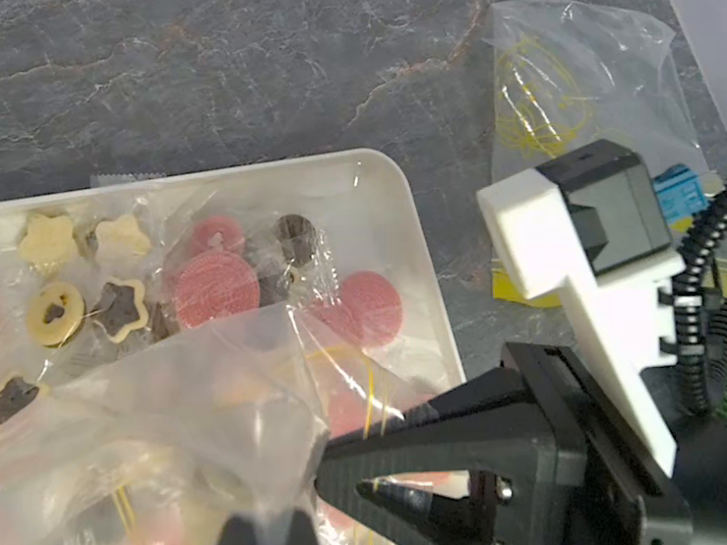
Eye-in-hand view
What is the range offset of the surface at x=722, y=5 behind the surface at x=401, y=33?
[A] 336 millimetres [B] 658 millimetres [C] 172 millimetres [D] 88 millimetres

[C] 172 millimetres

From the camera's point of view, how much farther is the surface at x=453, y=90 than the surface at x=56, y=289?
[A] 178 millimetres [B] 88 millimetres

[A] 178 millimetres

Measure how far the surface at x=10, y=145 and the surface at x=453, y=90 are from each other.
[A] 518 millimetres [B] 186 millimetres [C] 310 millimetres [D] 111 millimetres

[C] 310 millimetres

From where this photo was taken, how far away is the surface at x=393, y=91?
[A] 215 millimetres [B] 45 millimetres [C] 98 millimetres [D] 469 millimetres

[D] 469 millimetres

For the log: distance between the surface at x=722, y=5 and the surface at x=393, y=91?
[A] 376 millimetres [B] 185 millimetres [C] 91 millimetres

[A] 376 millimetres

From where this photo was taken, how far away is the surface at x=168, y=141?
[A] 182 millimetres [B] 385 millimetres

[B] 385 millimetres

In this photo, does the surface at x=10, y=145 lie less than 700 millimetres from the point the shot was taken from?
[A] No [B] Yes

[B] Yes

